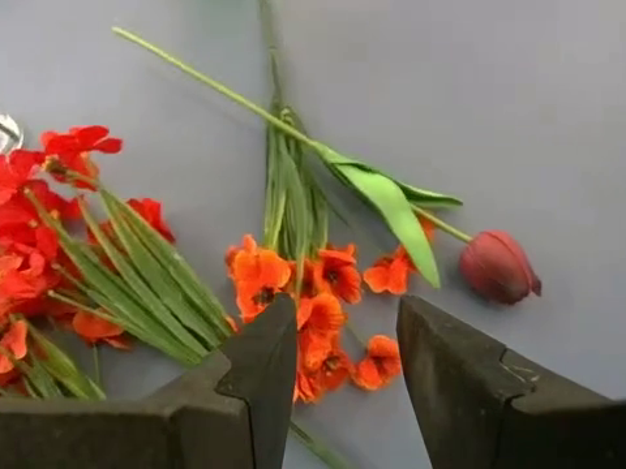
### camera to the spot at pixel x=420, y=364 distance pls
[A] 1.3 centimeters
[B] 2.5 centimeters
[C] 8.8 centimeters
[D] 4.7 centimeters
C

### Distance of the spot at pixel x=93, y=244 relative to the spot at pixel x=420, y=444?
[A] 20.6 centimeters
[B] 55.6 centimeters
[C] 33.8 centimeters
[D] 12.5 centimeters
A

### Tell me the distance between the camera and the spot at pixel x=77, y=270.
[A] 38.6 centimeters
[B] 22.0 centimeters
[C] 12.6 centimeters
B

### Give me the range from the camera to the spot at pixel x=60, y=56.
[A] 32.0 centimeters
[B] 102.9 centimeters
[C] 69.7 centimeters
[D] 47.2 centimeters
A

